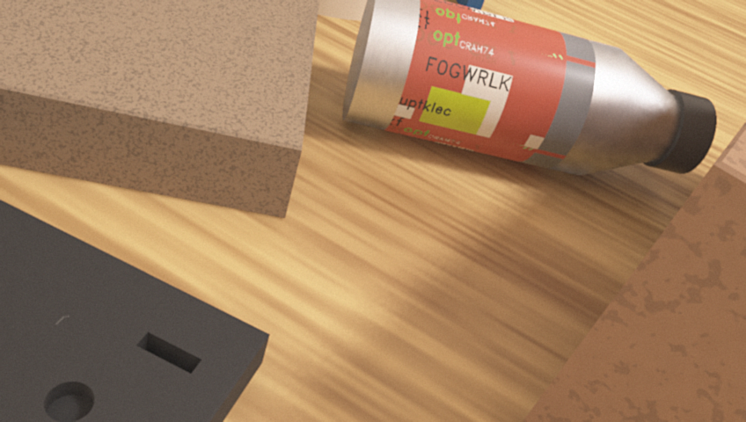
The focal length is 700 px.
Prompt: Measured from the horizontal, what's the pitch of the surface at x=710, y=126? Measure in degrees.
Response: 43

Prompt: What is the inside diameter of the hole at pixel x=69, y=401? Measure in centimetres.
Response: 0.9

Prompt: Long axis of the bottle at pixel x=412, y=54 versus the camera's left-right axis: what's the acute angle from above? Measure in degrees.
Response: 1

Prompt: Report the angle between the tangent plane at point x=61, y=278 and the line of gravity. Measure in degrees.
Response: 90

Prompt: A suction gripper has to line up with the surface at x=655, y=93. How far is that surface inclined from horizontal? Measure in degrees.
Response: 33

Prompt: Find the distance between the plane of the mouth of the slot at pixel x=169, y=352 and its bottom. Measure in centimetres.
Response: 0.7

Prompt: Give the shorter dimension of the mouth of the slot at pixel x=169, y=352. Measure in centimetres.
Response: 0.4

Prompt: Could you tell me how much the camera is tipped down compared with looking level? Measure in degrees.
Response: 40

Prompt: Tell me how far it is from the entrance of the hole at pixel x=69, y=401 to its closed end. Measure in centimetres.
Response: 0.5

